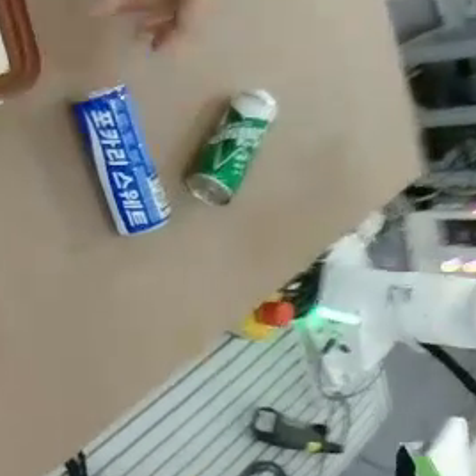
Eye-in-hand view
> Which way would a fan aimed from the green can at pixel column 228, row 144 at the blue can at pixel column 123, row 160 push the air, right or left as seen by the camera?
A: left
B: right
A
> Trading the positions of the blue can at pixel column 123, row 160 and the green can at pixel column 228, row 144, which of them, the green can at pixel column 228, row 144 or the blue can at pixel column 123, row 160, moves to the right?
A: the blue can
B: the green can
A
